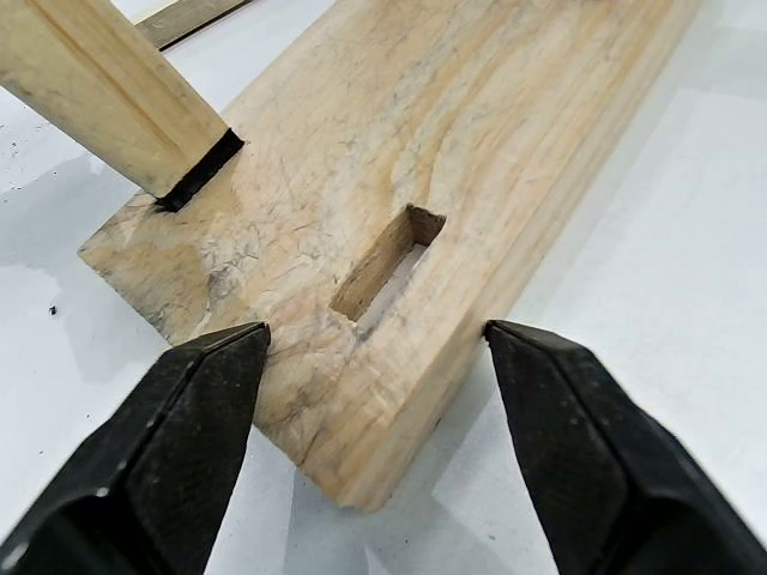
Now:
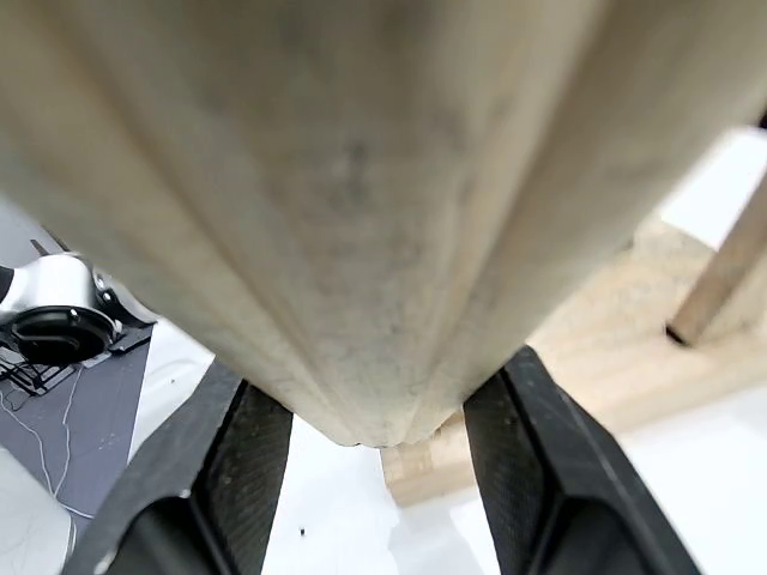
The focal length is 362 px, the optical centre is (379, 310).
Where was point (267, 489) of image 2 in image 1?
on the gripper
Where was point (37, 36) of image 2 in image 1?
out of view
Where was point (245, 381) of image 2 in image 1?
on the gripper
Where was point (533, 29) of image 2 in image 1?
out of view
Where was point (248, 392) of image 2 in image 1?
on the gripper
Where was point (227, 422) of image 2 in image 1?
on the gripper
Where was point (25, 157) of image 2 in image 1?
out of view
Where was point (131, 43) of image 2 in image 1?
out of view
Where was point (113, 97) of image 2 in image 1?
out of view
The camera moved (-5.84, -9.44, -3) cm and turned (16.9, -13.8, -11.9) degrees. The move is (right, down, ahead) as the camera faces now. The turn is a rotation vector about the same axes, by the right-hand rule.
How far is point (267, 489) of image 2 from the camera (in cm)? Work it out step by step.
Same point in image 1: it moves with the camera, so can't triangulate
Depth ~ 7.2 cm
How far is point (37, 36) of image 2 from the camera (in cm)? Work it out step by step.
Same point in image 1: out of view, so can't triangulate
Depth ~ 2.8 cm
